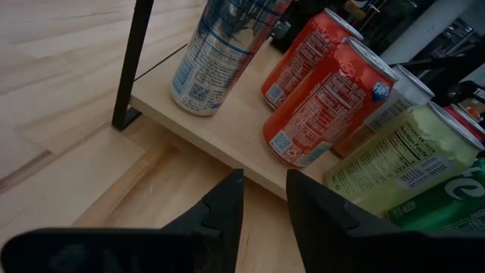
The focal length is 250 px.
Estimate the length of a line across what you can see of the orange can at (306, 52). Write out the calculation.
Real span ~ 12.1 cm
Opposite edges: (261, 89), (345, 21)
Span in the image = sqrt((345 - 261)**2 + (89 - 21)**2) = 108 px
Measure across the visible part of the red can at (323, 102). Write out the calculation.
Real span ~ 6.4 cm
Opposite edges: (300, 82), (353, 129)
Span in the image = sqrt((353 - 300)**2 + (129 - 82)**2) = 71 px
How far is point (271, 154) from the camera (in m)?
0.261
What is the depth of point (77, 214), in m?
0.170
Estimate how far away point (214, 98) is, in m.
0.225
